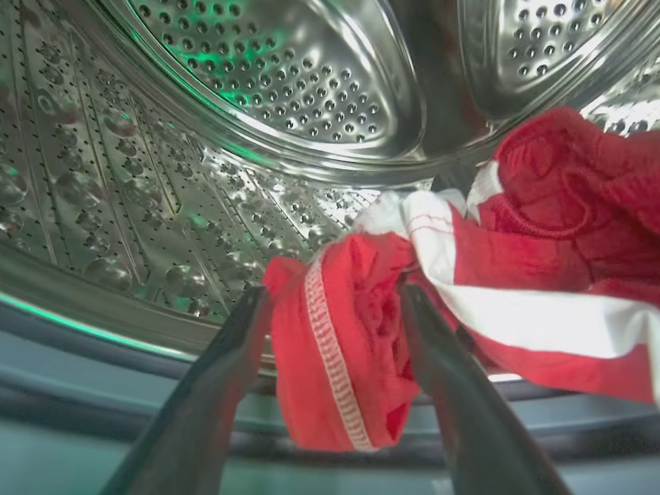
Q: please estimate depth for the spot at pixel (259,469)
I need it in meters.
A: roughly 0.110 meters
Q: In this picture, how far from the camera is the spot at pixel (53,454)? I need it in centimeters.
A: roughly 9.4 centimeters
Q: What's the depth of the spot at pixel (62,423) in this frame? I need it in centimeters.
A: roughly 10.0 centimeters
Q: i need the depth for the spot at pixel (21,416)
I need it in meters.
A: roughly 0.096 meters
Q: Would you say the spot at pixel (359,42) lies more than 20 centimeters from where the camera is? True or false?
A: true
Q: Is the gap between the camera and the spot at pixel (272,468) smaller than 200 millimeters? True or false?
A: true
